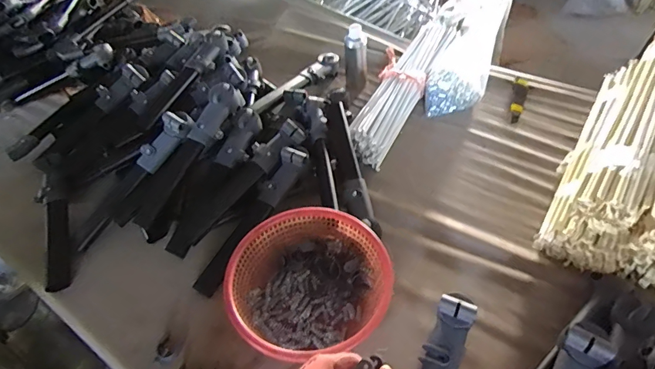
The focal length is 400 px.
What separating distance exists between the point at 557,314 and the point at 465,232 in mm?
237

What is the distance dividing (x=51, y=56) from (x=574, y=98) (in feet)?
5.34

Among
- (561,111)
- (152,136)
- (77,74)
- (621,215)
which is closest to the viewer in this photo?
(621,215)

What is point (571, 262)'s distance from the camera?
0.82 meters

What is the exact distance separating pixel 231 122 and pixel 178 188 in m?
0.20

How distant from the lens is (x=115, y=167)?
102.9 centimetres

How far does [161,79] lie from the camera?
111.6 centimetres

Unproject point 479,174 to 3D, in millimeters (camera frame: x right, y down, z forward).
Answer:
(380, -26, 1008)

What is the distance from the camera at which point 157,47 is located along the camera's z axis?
50.74 inches

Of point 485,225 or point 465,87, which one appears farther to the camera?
point 465,87

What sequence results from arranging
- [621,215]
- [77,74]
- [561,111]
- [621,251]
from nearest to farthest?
[621,215]
[621,251]
[561,111]
[77,74]

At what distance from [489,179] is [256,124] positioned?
588 millimetres

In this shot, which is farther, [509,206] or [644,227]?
[509,206]

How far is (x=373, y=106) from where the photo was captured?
1.09 meters

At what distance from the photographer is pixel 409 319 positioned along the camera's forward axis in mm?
773

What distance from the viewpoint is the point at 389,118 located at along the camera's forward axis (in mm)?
1063

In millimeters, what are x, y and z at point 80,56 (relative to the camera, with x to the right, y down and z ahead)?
(-810, -421, 1328)

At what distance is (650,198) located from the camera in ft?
2.26

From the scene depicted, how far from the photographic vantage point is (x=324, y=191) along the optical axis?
979 mm

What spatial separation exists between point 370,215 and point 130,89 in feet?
2.59

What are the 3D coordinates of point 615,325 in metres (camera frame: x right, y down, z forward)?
(0.468, 0.228, 0.657)

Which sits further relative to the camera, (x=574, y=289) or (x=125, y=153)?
(x=125, y=153)

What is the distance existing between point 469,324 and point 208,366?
1.541 ft
